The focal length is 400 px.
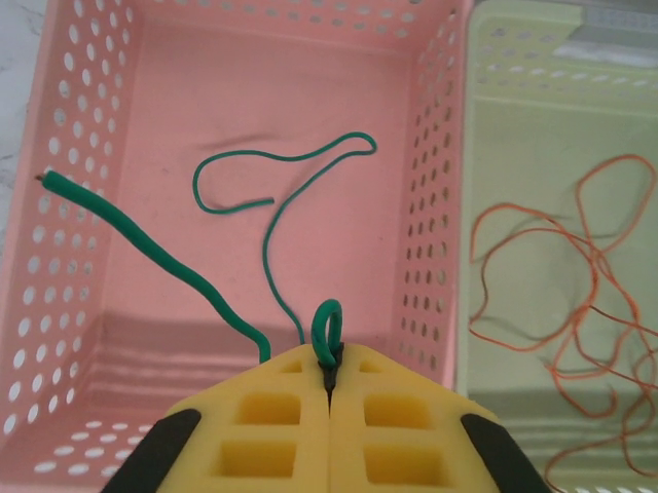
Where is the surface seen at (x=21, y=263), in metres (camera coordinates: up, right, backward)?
(-0.008, -0.141, -0.182)

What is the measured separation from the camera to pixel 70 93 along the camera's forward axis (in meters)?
0.205

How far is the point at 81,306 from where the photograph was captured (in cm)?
23.3

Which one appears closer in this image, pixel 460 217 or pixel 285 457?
pixel 285 457

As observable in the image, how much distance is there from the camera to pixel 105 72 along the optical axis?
0.236 meters

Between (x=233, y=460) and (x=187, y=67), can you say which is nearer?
(x=233, y=460)

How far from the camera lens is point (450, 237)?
7.99 inches

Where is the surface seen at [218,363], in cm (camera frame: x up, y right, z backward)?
(-7.6, -7.1, -26.0)

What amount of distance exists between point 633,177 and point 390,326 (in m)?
0.215

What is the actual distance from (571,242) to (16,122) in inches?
15.41

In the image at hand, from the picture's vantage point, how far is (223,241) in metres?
0.266

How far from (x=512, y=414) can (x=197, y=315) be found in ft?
0.734

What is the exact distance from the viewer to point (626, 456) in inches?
11.00

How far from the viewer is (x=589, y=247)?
0.286m

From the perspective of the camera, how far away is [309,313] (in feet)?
0.876

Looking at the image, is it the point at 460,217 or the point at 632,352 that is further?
the point at 632,352

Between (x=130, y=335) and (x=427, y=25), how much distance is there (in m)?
0.273
